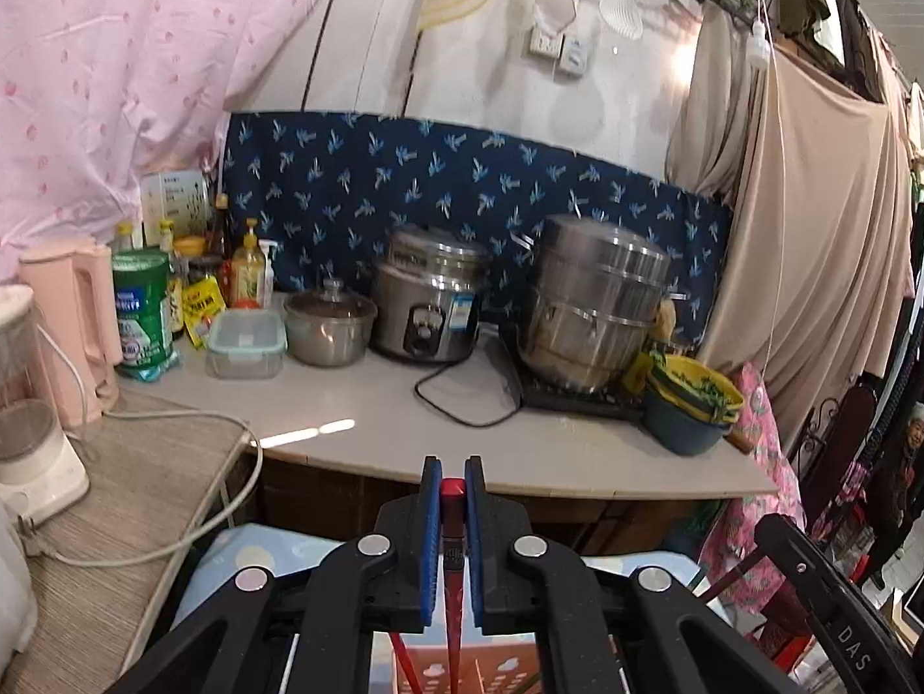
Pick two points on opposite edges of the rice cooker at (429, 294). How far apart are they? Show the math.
Physical size ≈ 22.5 cm
Endpoints: (373, 284), (481, 304)
Size in pixels = sqrt((481 - 373)^2 + (304 - 284)^2) = 110 px
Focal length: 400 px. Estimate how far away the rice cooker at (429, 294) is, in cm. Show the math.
Distance from the camera = focal length * physical size / size in pixels = 400 * 22.5 / 110 = 81.8 cm
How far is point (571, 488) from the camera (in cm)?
57.9
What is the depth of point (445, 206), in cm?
95.4
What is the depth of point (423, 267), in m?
0.751
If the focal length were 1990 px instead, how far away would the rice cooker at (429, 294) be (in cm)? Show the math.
Distance from the camera = focal length * physical size / size in pixels = 1990 * 22.5 / 110 = 407.0 cm
